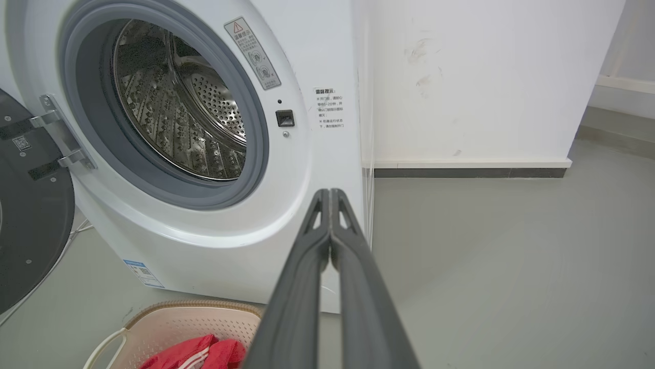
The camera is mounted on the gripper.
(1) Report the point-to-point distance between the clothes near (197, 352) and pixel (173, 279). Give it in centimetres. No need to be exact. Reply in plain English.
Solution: From the clothes near (197, 352) to pixel (173, 279) it is 22 centimeters.
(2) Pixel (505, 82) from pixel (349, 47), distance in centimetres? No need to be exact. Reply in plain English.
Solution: The actual distance between pixel (505, 82) and pixel (349, 47) is close to 74 centimeters.
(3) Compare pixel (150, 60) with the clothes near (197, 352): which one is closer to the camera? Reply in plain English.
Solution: Of pixel (150, 60) and the clothes near (197, 352), the one in front from the camera's view is the clothes near (197, 352).
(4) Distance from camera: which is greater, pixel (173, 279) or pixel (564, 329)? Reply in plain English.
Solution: Of pixel (173, 279) and pixel (564, 329), the one sitting further away is pixel (173, 279).
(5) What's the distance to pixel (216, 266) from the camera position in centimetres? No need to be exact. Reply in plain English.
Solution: Looking through the camera, pixel (216, 266) is about 54 centimeters away.
